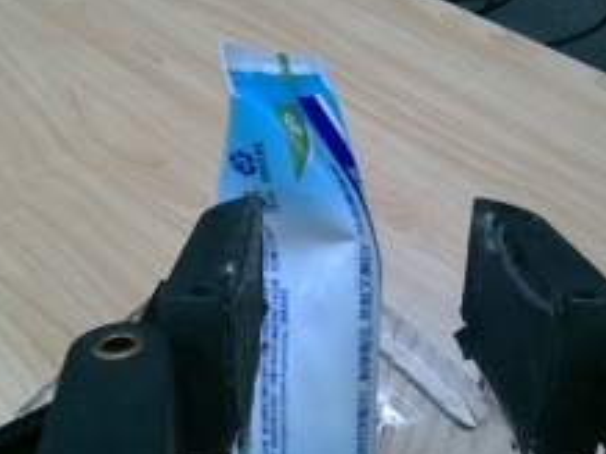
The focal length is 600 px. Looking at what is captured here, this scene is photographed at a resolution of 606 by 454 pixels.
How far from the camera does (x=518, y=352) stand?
0.276ft

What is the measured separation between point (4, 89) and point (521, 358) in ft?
1.303

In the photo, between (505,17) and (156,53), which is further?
(505,17)

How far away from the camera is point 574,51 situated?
1358 millimetres

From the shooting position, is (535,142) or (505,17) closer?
(535,142)

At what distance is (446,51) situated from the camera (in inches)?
15.48

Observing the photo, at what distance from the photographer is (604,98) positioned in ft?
1.180

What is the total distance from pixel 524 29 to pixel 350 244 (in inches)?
57.49

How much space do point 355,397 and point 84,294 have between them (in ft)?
0.628

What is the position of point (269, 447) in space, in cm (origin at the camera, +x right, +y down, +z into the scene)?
(-0.8, 5.5, 14.9)

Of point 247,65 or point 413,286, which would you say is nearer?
point 247,65

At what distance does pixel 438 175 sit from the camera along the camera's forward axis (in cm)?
33.0

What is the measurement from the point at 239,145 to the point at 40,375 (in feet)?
0.650

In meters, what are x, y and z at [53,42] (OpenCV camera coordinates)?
(-0.172, -0.128, 0.420)

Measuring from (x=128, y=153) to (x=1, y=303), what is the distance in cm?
10.8

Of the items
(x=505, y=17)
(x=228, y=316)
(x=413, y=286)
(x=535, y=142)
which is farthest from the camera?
(x=505, y=17)

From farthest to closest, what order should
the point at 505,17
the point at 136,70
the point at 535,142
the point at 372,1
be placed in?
the point at 505,17, the point at 372,1, the point at 136,70, the point at 535,142

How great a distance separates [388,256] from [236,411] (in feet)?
0.747

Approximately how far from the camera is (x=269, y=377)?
14.6 centimetres

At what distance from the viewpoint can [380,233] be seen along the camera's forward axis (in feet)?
1.014

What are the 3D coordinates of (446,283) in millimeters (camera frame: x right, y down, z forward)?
(70, 27, 289)

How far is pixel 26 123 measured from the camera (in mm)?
373

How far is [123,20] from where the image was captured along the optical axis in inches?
17.03
